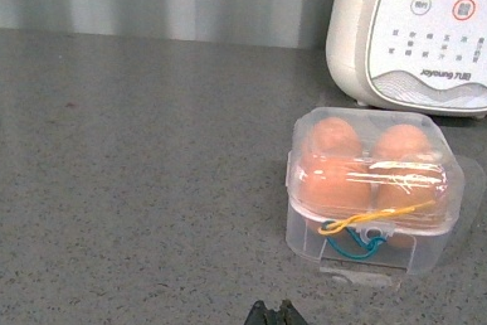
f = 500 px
To hide the egg at pixel (403, 142), which half of the photo should you cover, the left or right? right
To centre the box at pixel (375, 178) in the photo, should the box at pixel (375, 178) be slid right or left, as seen from the camera? left
